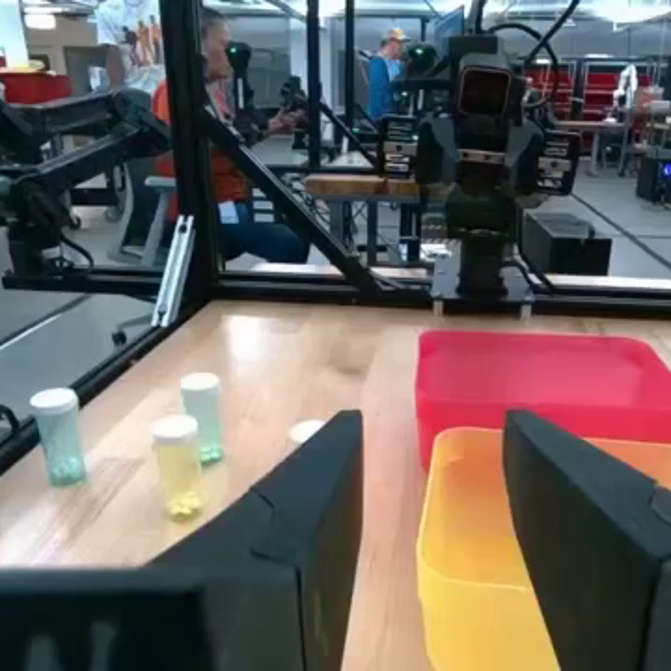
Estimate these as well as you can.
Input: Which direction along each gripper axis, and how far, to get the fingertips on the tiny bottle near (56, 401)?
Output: 22.5 cm to the left, then 11.9 cm down, then 25.2 cm forward
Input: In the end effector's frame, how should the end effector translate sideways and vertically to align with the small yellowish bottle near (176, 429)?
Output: 14.4 cm to the left, then 13.1 cm down
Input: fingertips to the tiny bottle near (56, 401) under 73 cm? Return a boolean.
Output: True
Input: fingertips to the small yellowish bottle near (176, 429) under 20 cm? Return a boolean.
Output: False
